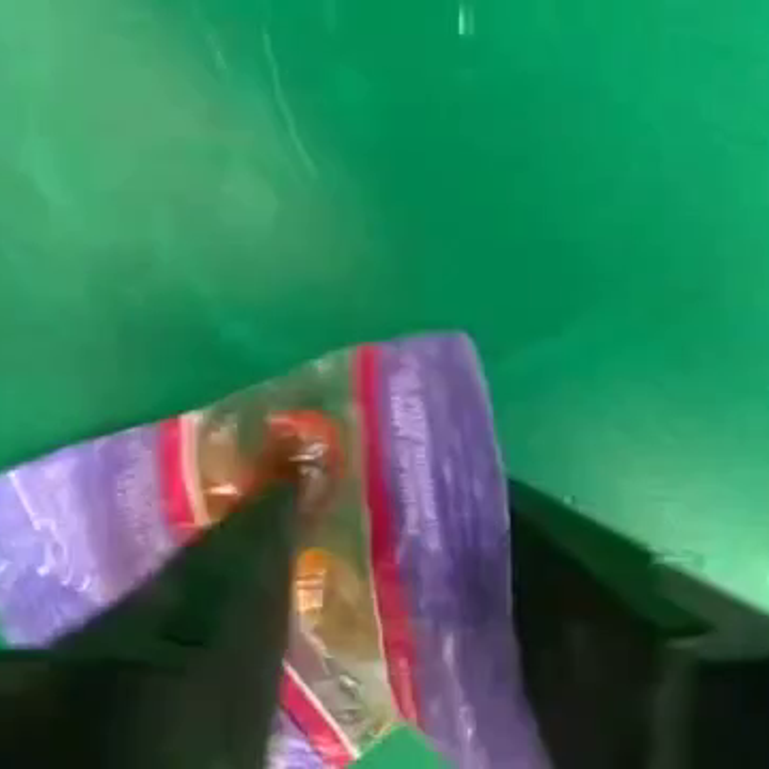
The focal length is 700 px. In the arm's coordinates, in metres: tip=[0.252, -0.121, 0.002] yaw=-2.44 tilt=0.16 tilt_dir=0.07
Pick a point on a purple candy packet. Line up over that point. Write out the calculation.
Purple candy packet: pixel (366, 481)
Spot straight below the gripper: (403, 503)
Error right in the image ≈ -0.005 m
Error up in the image ≈ 0.008 m
Image right, in the arm's axes = (cos(yaw), sin(yaw)) = (cos(-2.44), sin(-2.44)) = (-0.764, -0.645)
Image up, in the arm's axes = (-sin(yaw), cos(yaw)) = (0.645, -0.764)
Move = error right · image right + error up · image up = -0.005 · (-0.764, -0.645) + 0.008 · (0.645, -0.764) = (0.009, -0.003) m
New position = tip + move = (0.252, -0.121) + (0.009, -0.003) = (0.261, -0.124) m
Distance to move = √(0.009² + (-0.003)²) = 0.009 m
Lined up before the move (within 0.02 m)? 0.009 < 0.02, so yes
